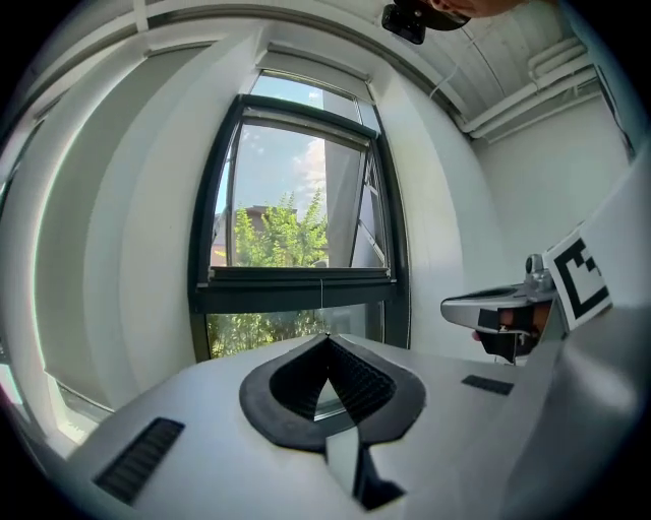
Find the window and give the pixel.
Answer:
(295, 290)

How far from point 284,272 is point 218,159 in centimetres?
43.6

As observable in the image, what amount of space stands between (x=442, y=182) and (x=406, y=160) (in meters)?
0.235

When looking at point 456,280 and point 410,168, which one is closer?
point 456,280

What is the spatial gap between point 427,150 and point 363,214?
44.9 centimetres

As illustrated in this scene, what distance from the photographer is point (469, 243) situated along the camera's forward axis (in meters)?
0.391

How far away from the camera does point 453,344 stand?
406mm

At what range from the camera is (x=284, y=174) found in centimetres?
68.4

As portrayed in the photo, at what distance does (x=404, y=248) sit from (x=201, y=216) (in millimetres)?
735

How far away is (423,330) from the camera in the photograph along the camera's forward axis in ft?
1.739

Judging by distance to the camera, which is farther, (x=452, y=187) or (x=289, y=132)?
(x=289, y=132)

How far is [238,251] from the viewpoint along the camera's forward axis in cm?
67.1

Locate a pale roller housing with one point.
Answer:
[309, 70]

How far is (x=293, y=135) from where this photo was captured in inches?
25.62

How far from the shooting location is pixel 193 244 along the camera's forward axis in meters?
0.342

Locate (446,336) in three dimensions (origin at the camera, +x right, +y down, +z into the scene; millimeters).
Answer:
(423, 279, 438)

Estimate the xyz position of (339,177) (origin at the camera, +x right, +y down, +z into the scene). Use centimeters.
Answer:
(6.4, -45.5, 79.5)

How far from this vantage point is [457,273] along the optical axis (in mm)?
424

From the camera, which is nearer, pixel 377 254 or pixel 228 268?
pixel 228 268
